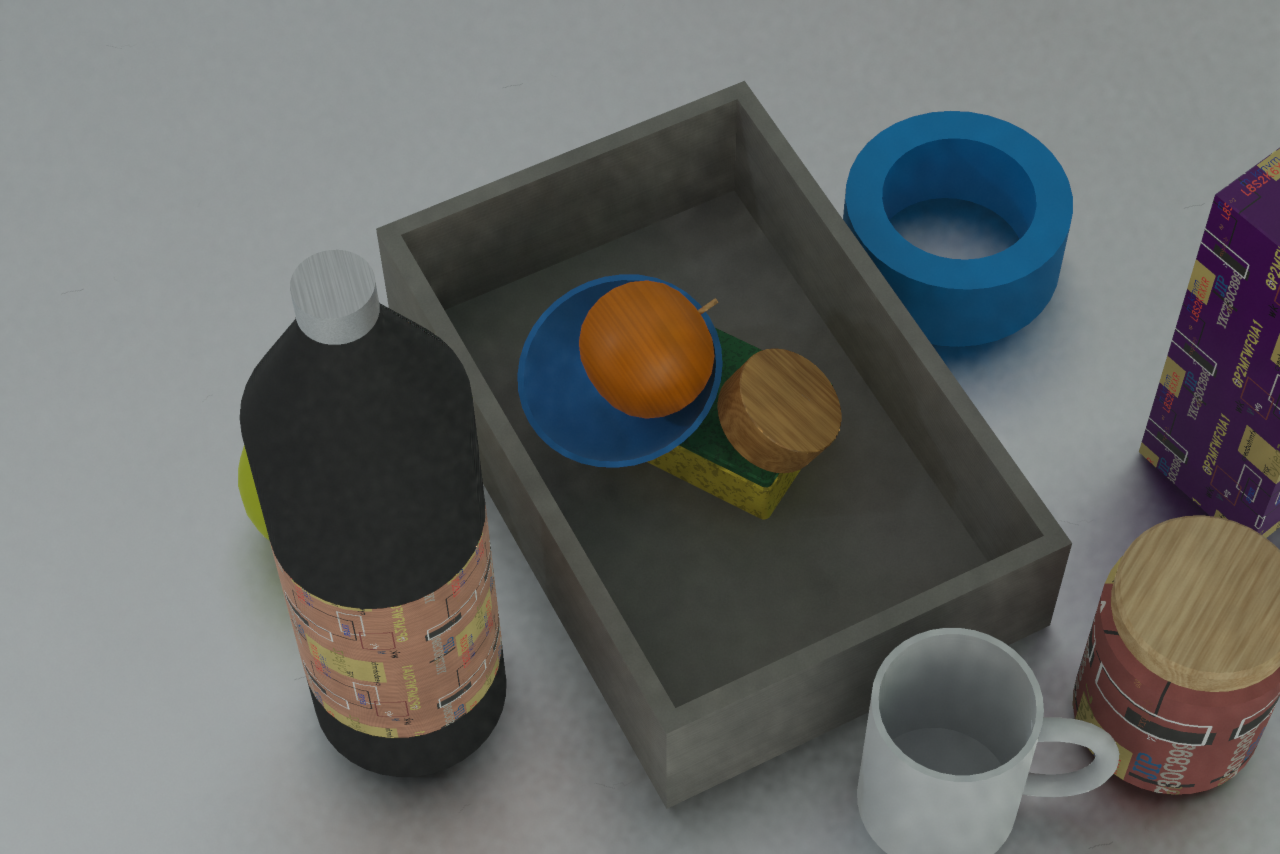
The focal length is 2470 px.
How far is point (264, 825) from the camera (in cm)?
108.9
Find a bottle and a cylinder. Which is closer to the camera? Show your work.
Bottle: pixel (377, 523), depth ≈ 91.9 cm
Cylinder: pixel (779, 411), depth ≈ 112.1 cm
Depths: 91.9 < 112.1
Closer to the camera: bottle
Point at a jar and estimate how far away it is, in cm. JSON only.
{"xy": [1185, 653], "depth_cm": 100.6}
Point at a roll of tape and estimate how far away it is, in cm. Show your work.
Pixel: (977, 176)
Opposite edges: (902, 121), (1038, 314)
Size in pixels = √((1038 - 902)² + (314 - 121)²) = 236 px
True size ≈ 11.9 cm
Distance from the camera = focal length × true size / size in pixels = 2470 × 11.9 / 236 = 124.5 cm
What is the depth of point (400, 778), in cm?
110.1
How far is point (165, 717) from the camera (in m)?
1.119
